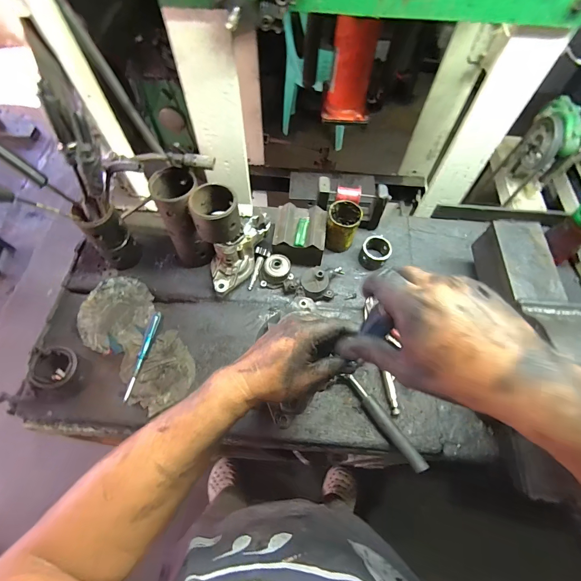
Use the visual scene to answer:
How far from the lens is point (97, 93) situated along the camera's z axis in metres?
0.580

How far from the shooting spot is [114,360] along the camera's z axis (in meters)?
0.702

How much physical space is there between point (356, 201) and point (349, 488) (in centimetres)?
113.2

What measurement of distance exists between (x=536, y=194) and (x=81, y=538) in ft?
4.312

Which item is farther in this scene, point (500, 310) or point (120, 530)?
point (120, 530)

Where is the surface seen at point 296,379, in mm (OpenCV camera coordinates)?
(7, 97, 352)

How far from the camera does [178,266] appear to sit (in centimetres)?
80.0

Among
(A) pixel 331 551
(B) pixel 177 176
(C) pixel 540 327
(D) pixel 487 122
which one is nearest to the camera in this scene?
(A) pixel 331 551

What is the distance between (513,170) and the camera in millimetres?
1051

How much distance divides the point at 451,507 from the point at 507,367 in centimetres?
142.2

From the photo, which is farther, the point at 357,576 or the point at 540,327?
the point at 540,327

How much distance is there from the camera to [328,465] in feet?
4.287

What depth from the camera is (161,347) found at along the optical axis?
709 mm

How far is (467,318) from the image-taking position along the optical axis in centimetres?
22.5

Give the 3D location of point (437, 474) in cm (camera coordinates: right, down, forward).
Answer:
(61.2, 76.6, 134.5)

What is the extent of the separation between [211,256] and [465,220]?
684mm

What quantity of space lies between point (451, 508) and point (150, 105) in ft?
8.139

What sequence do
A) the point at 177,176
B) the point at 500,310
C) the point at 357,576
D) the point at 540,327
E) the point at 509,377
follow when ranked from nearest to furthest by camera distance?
1. the point at 509,377
2. the point at 500,310
3. the point at 357,576
4. the point at 540,327
5. the point at 177,176

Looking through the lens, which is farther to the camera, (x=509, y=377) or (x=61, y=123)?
(x=61, y=123)

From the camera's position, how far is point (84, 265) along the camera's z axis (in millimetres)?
799

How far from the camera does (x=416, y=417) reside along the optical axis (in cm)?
65.0

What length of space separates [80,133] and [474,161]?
0.880 m

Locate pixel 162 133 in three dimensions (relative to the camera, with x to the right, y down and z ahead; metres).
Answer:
(-0.814, -0.994, 2.045)
